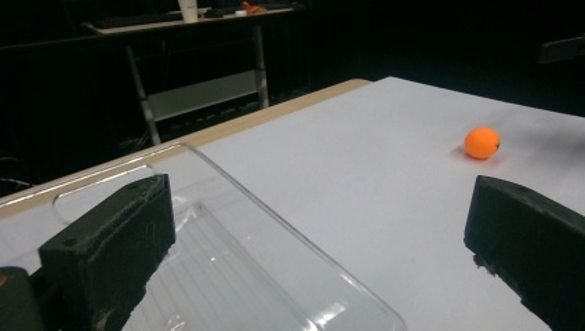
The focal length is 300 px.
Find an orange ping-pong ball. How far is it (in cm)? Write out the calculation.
Location: (482, 139)
Endpoints: (482, 127), (482, 159)
Size in pixels = 159 - 127 = 32 px
Real size: about 4.1 cm
Depth = focal length * real size / size in pixels = 300 * 4.1 / 32 = 38.4 cm
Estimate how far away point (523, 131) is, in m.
0.454
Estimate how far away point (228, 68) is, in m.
1.897
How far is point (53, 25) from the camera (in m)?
1.113
